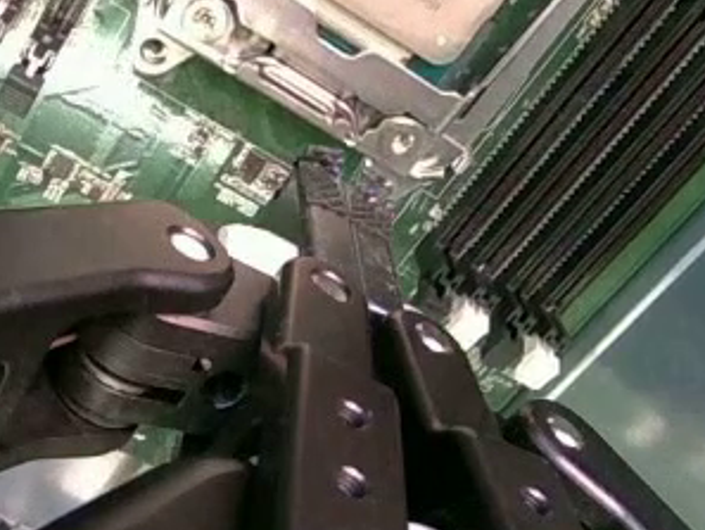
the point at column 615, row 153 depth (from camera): 20.5 centimetres.
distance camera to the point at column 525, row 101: 19.9 centimetres.
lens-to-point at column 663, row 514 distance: 11.5 centimetres.
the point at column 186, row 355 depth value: 11.2 centimetres.
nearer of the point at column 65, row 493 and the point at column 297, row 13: The point at column 297, row 13.
